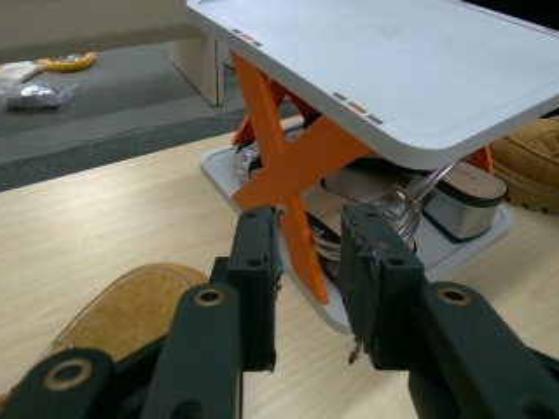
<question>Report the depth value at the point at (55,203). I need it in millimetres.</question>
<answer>The depth is 369 millimetres.</answer>
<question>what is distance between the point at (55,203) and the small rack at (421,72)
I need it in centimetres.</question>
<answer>Close to 34.6 centimetres.</answer>
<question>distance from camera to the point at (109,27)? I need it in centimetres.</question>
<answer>Around 133.2 centimetres.</answer>
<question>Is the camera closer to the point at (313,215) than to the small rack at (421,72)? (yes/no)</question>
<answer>No.</answer>
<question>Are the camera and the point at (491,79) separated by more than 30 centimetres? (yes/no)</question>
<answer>No.</answer>
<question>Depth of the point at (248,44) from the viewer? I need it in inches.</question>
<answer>About 9.9 inches.</answer>
